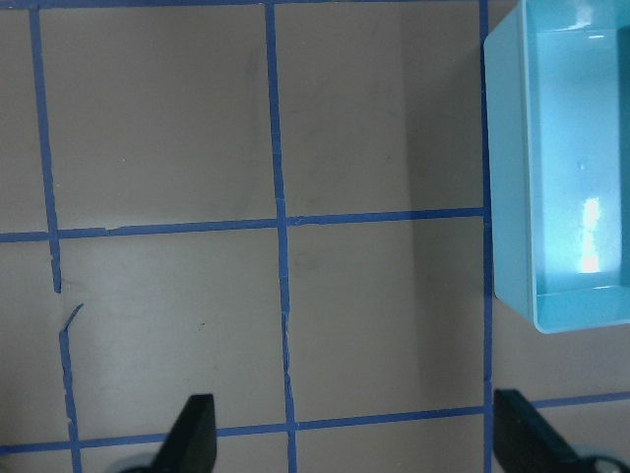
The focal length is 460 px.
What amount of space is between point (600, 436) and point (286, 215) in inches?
19.05

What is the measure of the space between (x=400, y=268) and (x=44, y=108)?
42.5 cm

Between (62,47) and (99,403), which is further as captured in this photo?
(99,403)

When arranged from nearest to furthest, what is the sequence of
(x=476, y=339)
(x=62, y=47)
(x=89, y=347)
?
(x=62, y=47), (x=89, y=347), (x=476, y=339)

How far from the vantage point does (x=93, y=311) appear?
0.509m

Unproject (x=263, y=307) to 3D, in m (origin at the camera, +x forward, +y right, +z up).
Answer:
(0.523, -0.061, -0.081)

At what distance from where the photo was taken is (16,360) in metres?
0.507

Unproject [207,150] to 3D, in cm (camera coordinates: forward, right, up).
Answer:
(50.1, -12.0, 9.4)

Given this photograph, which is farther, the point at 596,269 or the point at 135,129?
the point at 596,269

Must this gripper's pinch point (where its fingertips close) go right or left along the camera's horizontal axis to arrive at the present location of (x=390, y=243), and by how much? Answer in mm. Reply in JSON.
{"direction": "right", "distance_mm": 73}

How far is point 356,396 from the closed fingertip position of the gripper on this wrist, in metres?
0.406

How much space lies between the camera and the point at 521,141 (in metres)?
0.445

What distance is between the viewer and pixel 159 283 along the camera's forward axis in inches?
20.13

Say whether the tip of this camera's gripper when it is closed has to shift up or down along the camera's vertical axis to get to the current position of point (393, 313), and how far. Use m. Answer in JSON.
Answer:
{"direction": "down", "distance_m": 0.033}

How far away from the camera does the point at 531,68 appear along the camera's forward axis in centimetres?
52.2

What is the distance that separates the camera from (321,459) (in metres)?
0.547

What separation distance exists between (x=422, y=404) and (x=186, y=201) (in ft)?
1.198

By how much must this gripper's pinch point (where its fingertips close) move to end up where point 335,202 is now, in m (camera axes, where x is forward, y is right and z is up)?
(0.358, 0.009, 0.096)

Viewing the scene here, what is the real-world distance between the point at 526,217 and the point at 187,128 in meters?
0.361

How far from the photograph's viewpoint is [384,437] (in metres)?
0.551

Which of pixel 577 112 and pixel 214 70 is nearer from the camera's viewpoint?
pixel 214 70

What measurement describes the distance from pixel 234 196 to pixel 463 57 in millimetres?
300

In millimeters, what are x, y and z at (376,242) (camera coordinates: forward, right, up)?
(527, 68, -7)

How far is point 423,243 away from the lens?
1.744 feet

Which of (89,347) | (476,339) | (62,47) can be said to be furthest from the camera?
(476,339)

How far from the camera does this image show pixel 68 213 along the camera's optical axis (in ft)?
1.628

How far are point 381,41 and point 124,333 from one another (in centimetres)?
43.3
